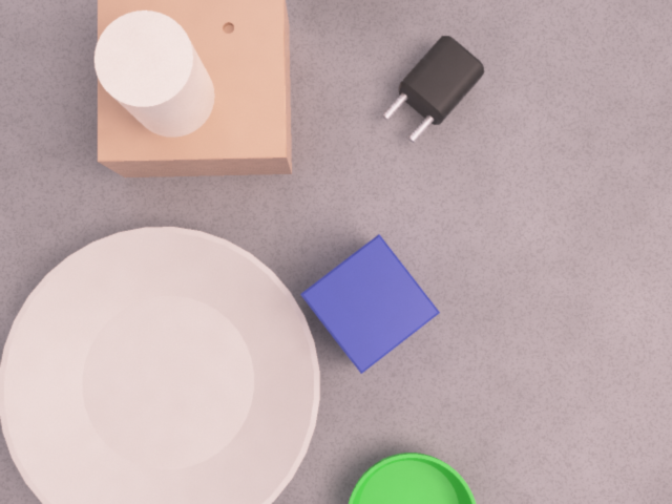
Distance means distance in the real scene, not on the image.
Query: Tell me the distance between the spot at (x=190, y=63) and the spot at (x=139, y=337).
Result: Around 16.2 cm
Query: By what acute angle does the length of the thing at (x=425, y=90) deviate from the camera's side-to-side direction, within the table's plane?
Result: Around 49 deg
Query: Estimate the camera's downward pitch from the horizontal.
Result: Around 86 deg
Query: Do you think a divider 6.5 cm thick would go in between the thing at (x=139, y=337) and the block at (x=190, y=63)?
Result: No
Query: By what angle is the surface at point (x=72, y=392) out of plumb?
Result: Around 65 deg
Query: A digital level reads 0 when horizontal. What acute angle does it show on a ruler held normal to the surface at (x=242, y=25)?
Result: Around 90 deg
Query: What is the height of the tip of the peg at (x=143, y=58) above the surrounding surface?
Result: Around 5.5 cm
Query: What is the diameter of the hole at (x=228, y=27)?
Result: Around 0.6 cm
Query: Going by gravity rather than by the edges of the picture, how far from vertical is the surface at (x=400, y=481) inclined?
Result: Around 90 deg
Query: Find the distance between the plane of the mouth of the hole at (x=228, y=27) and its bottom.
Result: Around 0.4 cm
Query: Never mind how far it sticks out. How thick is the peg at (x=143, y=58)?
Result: Around 4.2 cm
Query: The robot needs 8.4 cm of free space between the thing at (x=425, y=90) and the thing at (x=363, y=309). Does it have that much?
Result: No
